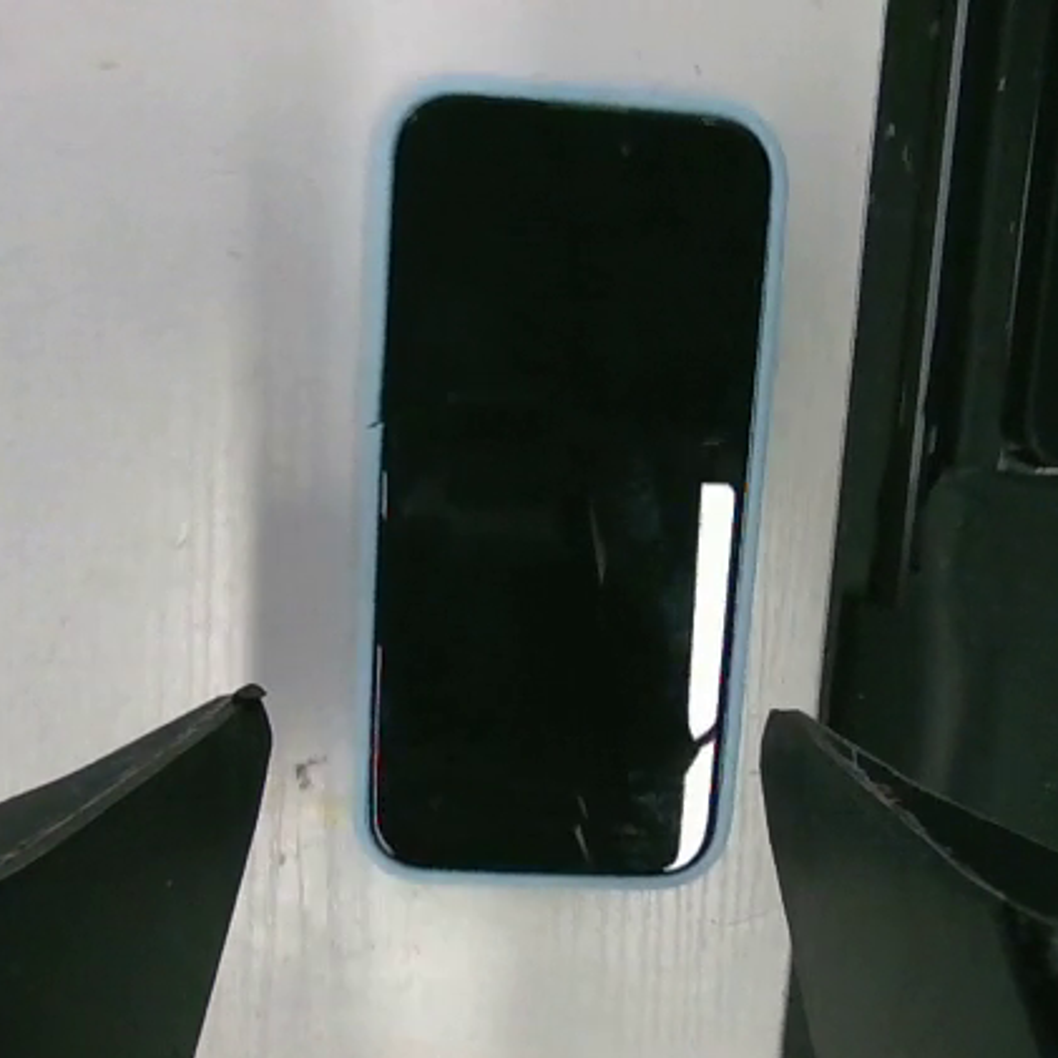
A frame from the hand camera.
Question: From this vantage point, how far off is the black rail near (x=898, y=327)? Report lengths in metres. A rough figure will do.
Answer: The black rail near (x=898, y=327) sits about 0.20 m away.

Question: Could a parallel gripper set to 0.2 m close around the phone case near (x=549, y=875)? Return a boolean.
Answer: True

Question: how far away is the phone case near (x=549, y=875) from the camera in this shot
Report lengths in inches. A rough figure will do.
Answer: I'd estimate 8 in.

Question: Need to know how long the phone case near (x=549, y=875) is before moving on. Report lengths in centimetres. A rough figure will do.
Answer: Looks like 15 cm.

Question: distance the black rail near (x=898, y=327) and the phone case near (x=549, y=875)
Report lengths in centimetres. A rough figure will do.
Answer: They're about 13 cm apart.

